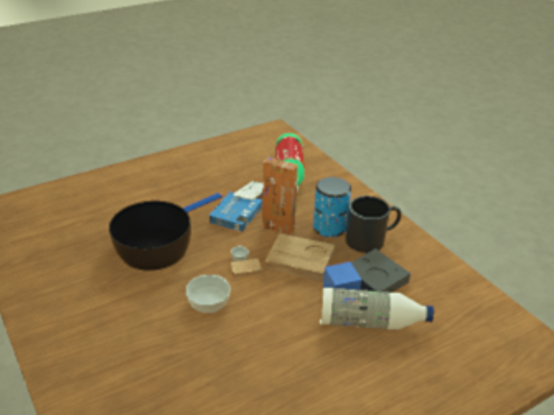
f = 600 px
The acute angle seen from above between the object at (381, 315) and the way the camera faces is 86 degrees.
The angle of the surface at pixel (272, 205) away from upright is 0 degrees.
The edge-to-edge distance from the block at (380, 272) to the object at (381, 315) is 0.02 metres.
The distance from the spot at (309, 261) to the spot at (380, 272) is 0.14 metres.
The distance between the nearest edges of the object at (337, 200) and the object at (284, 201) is 0.04 metres.
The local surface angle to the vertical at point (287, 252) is 90 degrees.
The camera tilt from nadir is 55 degrees.
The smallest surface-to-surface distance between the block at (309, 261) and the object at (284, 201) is 0.03 metres.
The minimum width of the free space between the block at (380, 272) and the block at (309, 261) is 0.03 metres.
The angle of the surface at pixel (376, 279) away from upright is 87 degrees.
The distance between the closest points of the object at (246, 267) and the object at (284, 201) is 0.11 metres.
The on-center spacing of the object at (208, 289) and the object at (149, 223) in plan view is 0.20 metres.
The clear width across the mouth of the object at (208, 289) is 0.08 metres.
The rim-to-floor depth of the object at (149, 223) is 0.06 metres.
